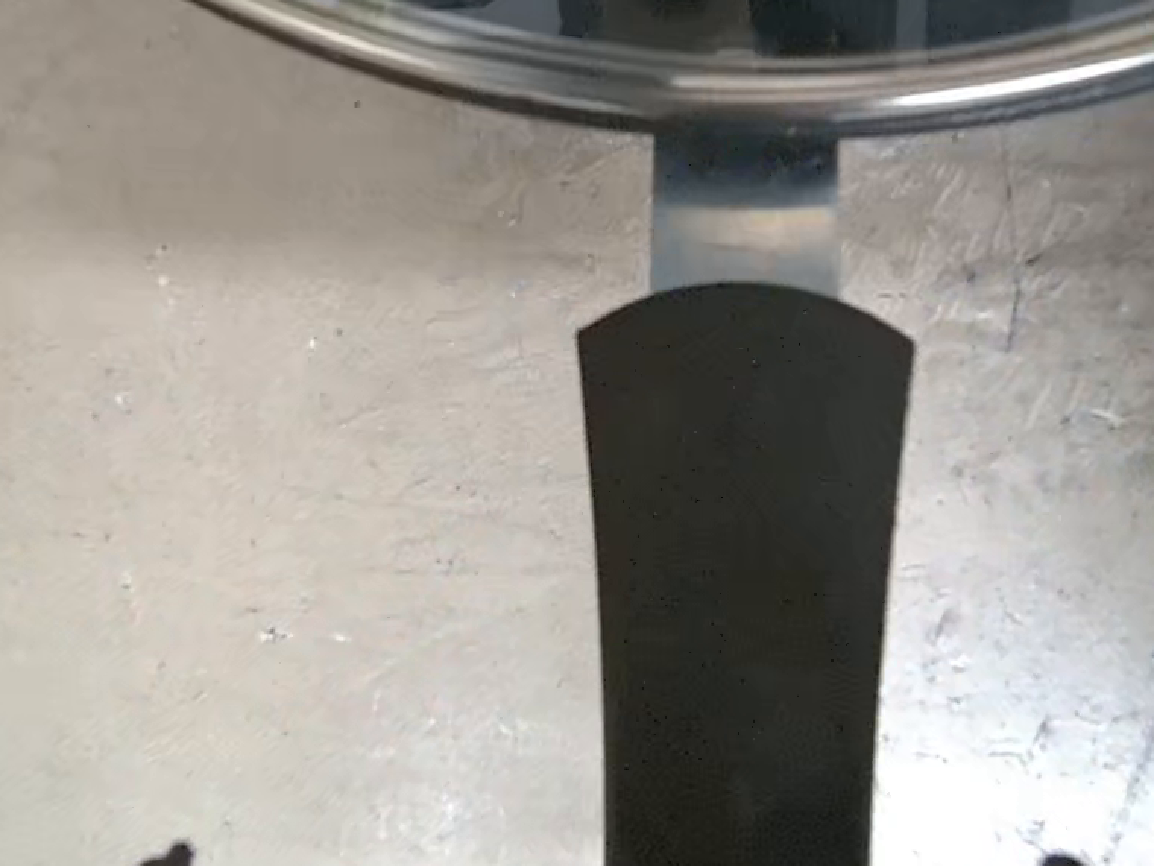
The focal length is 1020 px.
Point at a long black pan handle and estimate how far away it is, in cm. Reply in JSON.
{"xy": [737, 385], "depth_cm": 10.7}
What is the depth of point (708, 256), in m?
0.12
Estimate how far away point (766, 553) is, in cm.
10.6
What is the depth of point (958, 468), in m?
0.20
